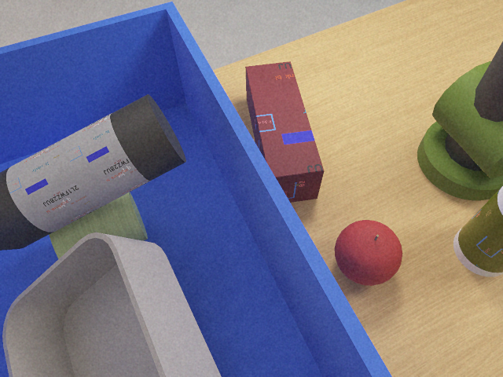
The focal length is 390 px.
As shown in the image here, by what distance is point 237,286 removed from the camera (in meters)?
0.476

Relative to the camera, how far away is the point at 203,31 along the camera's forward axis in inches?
71.49

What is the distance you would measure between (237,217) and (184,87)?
8.70 inches

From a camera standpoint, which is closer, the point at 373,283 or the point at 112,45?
the point at 373,283

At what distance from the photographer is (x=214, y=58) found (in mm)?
1713

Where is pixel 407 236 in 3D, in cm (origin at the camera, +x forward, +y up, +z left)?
(51.1, -6.3, -20.3)

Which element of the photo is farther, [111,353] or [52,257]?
[52,257]

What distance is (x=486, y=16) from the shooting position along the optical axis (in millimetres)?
755

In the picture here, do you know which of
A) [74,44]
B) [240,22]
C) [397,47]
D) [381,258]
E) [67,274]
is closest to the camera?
[67,274]

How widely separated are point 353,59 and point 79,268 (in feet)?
1.825

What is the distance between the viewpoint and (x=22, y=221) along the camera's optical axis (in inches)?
14.29

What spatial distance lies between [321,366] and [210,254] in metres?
0.184

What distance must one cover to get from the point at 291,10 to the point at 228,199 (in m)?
1.620

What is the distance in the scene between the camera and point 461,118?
480 mm

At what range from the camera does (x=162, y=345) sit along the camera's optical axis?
313 mm

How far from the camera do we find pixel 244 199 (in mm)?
468

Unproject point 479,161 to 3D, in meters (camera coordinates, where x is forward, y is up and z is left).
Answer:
(0.479, 0.033, -0.278)
